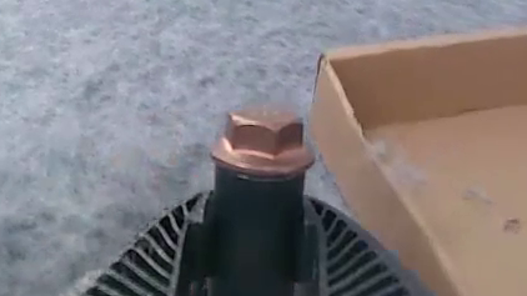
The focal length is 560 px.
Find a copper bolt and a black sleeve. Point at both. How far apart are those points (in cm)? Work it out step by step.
Copper bolt: at (262, 144), depth: about 10.4 cm
Black sleeve: at (255, 256), depth: about 10.7 cm
Gap across the image: about 2.2 cm
Depth gap = 10.7 - 10.4 = 0.3 cm
Straight-line distance = sqrt(gap across the image^2 + depth gap^2) = sqrt(2.2^2 + 0.3^2) = 2.2 cm
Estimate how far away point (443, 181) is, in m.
0.24
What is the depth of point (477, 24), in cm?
36.4
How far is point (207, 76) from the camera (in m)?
0.29
